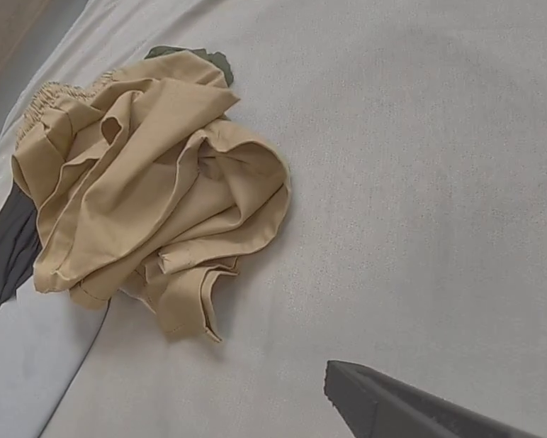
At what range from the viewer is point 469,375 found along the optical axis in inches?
7.91

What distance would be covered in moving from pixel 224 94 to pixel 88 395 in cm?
29.8

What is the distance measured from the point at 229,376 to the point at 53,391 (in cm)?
19.8

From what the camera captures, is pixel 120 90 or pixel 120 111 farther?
pixel 120 90

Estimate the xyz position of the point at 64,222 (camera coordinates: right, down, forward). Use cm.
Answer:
(-17.4, 0.5, 27.6)

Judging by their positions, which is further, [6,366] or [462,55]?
[6,366]

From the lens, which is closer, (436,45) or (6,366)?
(436,45)

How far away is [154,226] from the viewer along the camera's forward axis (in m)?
0.258

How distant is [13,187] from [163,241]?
38.6cm

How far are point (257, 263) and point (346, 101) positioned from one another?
15.6 centimetres

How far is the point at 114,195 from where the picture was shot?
253 millimetres

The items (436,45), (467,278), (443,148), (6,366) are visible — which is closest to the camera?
(467,278)

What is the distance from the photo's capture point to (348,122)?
0.307 meters

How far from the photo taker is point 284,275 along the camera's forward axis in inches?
10.91

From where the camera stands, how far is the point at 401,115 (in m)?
0.287

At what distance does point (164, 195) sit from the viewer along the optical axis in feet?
0.869

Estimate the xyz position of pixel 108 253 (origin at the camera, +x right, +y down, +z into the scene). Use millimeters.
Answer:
(-118, 27, 250)

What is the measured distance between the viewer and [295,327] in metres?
0.257

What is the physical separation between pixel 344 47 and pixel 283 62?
6.5cm

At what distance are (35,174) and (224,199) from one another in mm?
199

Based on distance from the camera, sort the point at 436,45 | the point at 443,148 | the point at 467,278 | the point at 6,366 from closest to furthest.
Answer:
1. the point at 467,278
2. the point at 443,148
3. the point at 436,45
4. the point at 6,366

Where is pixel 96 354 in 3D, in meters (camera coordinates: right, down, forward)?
(-0.162, 0.135, 0.317)

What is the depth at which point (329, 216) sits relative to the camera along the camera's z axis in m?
0.282
